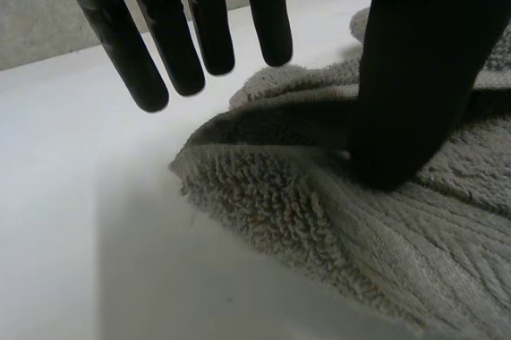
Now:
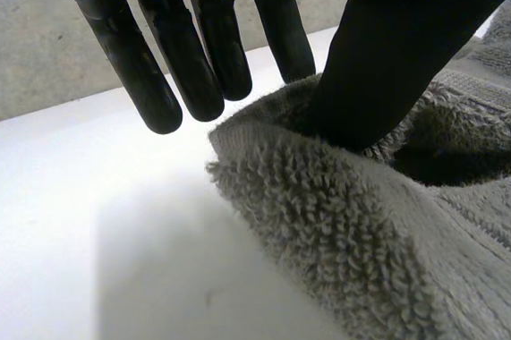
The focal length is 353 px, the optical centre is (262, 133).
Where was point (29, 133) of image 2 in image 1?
[29, 82]
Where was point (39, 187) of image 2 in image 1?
[40, 131]
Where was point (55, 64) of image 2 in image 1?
[53, 15]
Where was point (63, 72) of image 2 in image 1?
[60, 22]
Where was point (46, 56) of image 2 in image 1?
[43, 6]
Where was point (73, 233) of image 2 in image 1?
[73, 172]
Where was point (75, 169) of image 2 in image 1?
[75, 115]
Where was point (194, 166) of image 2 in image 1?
[190, 114]
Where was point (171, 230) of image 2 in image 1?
[167, 171]
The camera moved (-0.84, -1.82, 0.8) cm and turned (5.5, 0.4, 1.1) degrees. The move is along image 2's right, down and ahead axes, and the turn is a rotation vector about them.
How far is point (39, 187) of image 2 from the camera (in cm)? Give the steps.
In image 1: (40, 131)
Lens distortion: small
With the camera's turn undone = (40, 131) rotated by (-5.5, -0.4, -1.1) degrees = (36, 169)
Shift in y = 169 - 187 = -18 px
Pixels from centre = 169 - 133 = 36 px
Depth = (focal length * move down - pixels from centre * move ahead) / shift = (353 * (-1.82) - 36 * 0.8) / (-18) = (-642.46 - 28.8) / (-18) = -671.26 / (-18) = 37.3 cm
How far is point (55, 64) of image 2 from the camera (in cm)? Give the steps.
In image 1: (53, 15)
Lens distortion: small
With the camera's turn undone = (53, 15) rotated by (-5.5, -0.4, -1.1) degrees = (53, 55)
Shift in y = 55 - 64 = -9 px, too small to triangulate
Depth: about 55.4 cm
